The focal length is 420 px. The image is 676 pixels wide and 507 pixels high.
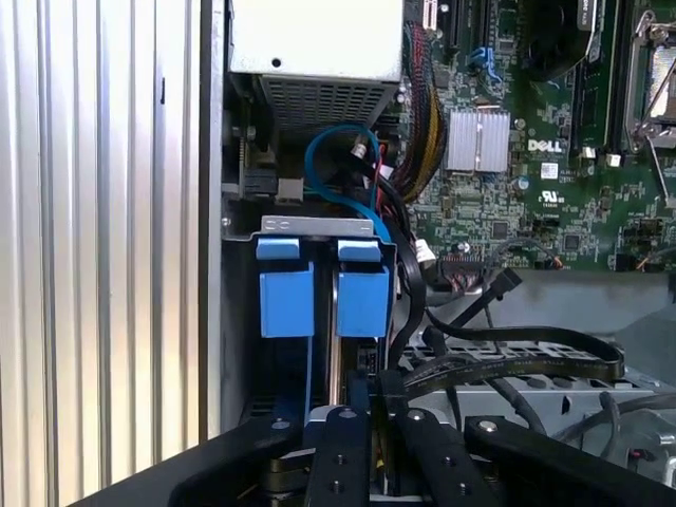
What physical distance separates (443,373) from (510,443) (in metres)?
0.07

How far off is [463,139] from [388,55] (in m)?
0.16

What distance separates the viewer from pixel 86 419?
313 mm

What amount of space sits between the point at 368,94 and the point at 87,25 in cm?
24.7

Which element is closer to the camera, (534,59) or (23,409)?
(534,59)

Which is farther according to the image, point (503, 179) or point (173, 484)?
point (503, 179)

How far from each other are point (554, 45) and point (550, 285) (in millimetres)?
178

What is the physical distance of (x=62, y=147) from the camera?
29.5 cm

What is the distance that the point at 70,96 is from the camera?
0.29 metres

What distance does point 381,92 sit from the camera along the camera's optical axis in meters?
0.16

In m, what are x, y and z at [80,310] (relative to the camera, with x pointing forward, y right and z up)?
(0.305, -0.191, -0.038)

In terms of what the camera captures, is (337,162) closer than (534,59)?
Yes

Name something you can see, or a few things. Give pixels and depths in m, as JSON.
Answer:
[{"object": "disk", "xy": [361, 301], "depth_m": 0.168}]

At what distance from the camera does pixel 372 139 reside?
212mm

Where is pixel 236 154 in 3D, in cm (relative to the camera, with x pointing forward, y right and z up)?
(17.7, -4.4, 4.4)

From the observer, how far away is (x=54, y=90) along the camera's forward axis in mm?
292

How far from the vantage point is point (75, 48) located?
292 mm

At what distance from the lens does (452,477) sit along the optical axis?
3.37 inches
